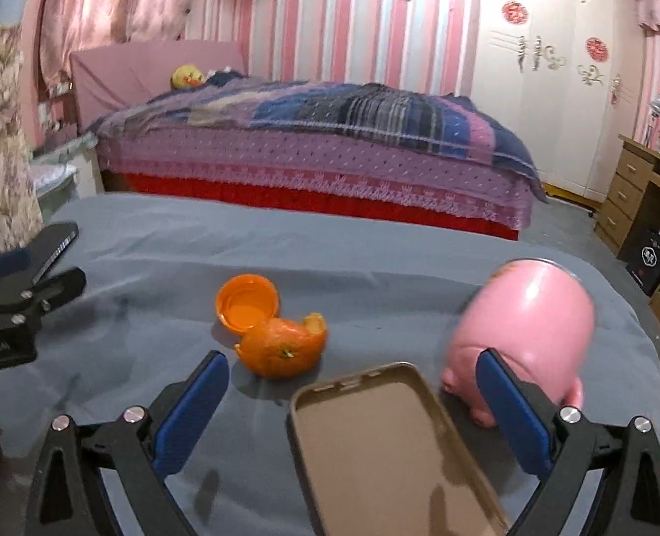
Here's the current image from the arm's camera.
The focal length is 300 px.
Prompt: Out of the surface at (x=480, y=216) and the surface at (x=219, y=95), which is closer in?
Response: The surface at (x=480, y=216).

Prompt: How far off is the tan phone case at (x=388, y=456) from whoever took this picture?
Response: 12.4 cm.

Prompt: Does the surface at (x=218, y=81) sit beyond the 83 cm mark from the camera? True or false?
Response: True.

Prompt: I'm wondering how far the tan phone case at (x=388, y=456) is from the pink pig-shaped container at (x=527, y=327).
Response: 8.9 cm.

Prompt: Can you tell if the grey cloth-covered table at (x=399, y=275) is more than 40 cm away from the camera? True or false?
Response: False.

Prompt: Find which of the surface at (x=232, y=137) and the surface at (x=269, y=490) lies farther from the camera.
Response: The surface at (x=232, y=137).

